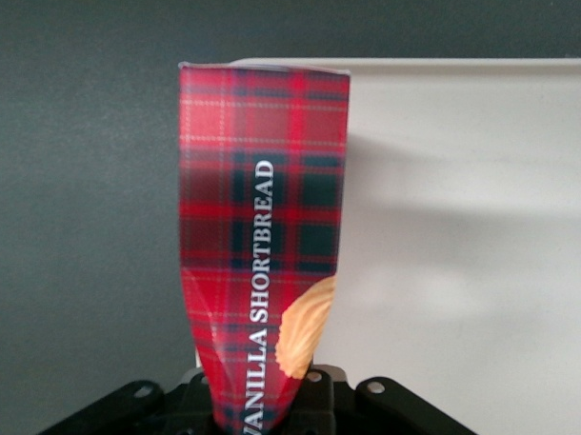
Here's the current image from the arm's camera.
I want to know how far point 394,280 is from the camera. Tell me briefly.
Depth: 0.209 m.
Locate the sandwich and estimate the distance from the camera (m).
I can't answer that: there isn't a sandwich in the photo.
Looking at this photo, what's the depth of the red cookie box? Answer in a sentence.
That's 0.081 m.
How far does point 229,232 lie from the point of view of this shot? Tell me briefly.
Somewhere near 0.081 m.
